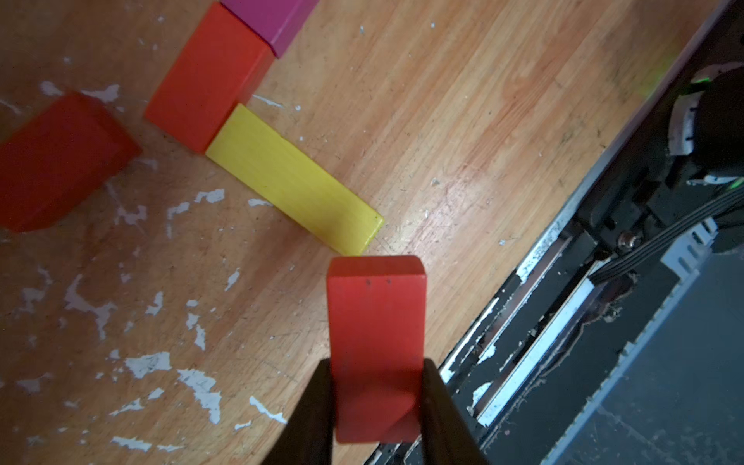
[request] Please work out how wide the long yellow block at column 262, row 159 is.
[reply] Approximately 2.8 centimeters
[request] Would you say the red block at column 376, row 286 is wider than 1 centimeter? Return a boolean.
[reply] True
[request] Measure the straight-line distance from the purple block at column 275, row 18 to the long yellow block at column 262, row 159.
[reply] Approximately 5.9 centimeters
